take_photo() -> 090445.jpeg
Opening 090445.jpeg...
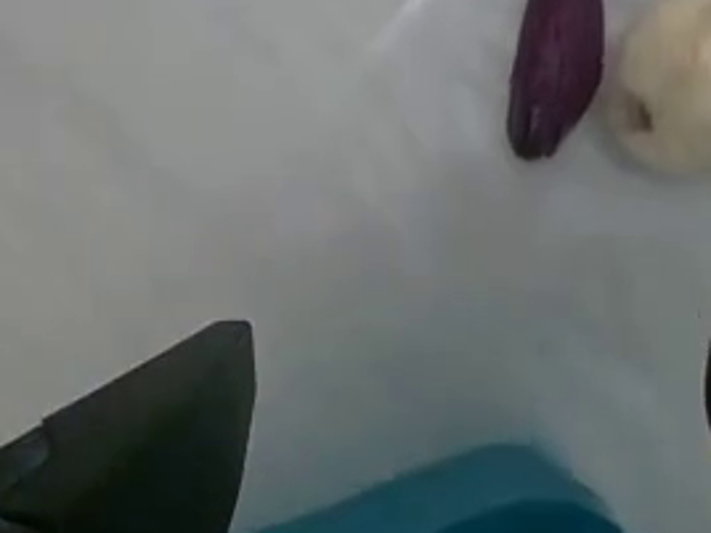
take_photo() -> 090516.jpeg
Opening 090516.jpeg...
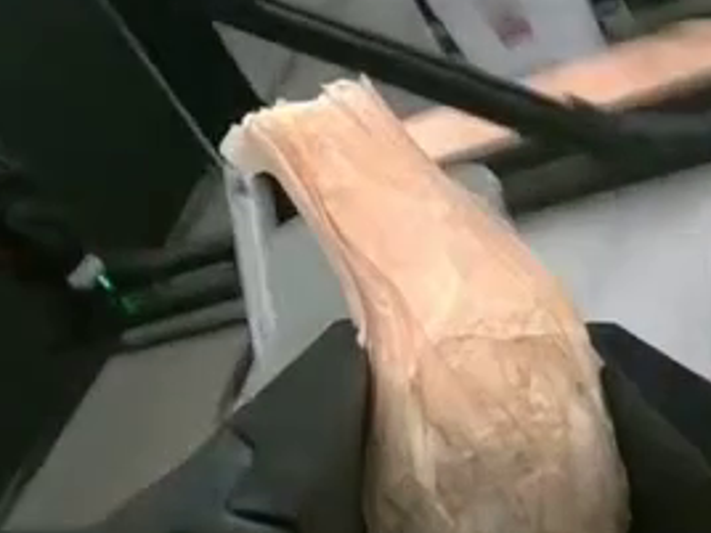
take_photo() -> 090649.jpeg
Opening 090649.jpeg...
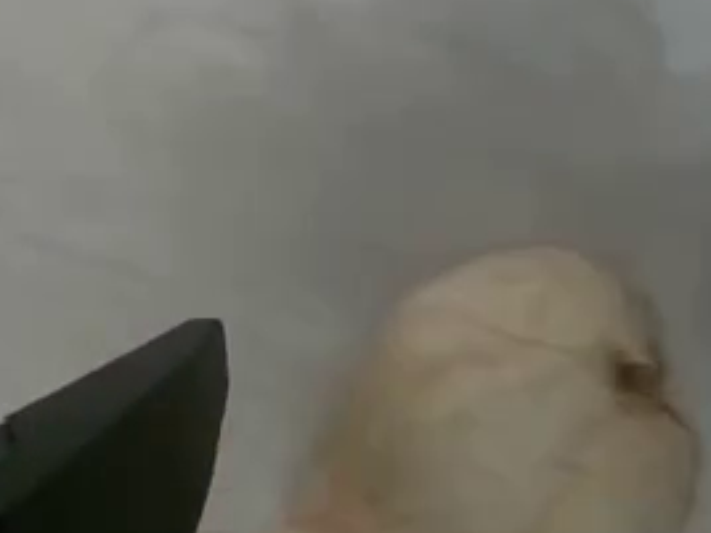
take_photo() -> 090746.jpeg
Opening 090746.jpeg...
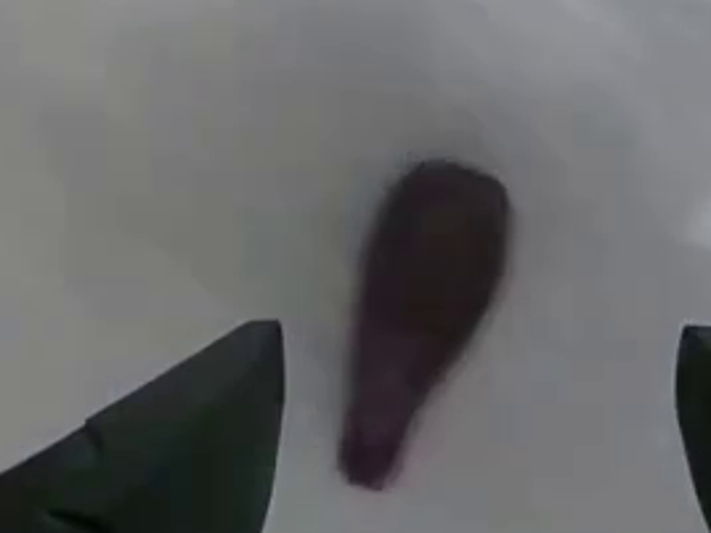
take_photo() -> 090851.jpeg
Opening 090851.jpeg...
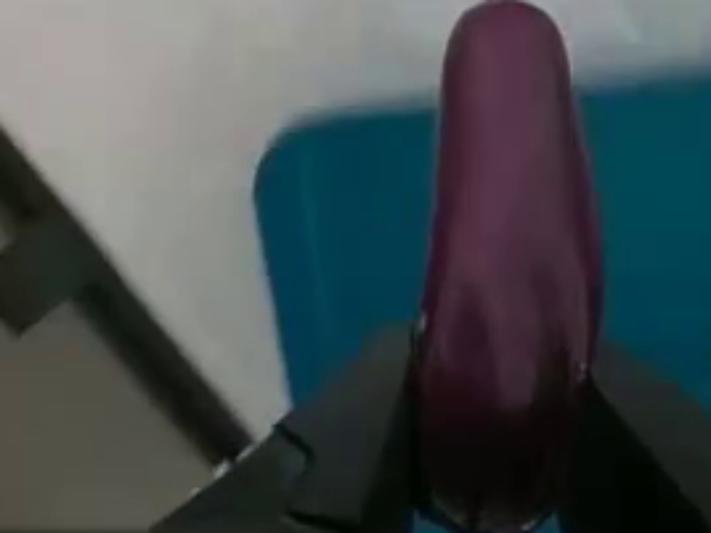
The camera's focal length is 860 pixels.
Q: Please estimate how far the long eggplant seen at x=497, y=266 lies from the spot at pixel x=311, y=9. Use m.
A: 0.181
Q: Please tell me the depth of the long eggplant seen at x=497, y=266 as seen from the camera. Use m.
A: 0.090
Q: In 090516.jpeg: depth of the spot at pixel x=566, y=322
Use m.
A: 0.096
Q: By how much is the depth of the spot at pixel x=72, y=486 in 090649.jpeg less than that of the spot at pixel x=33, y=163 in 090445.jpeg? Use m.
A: 0.160
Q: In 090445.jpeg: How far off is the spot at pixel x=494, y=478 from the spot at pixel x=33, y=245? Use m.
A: 0.133
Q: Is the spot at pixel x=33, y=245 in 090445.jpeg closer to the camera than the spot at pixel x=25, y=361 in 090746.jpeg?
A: Nope
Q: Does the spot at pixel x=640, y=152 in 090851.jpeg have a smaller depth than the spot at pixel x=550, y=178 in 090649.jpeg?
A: Nope
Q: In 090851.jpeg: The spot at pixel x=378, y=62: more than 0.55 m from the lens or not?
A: Nope
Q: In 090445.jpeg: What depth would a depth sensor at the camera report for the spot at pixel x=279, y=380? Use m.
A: 0.225
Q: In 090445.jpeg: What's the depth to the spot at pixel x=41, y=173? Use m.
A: 0.229
